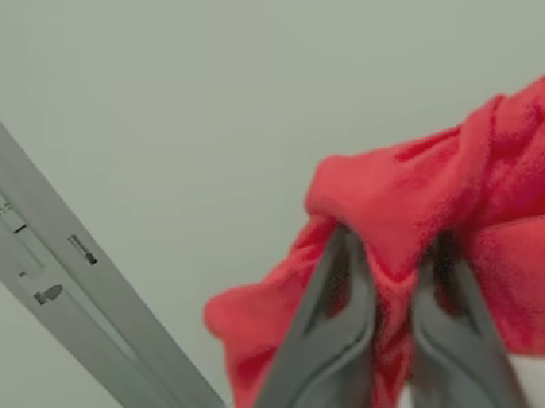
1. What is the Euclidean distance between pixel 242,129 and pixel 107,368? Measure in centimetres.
26.7 centimetres
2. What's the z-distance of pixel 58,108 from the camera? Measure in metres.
0.594 metres
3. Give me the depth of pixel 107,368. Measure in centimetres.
64.8 centimetres
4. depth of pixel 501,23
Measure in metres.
0.887 metres
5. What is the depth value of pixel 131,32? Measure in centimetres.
61.8 centimetres
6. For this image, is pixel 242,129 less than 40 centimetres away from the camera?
no
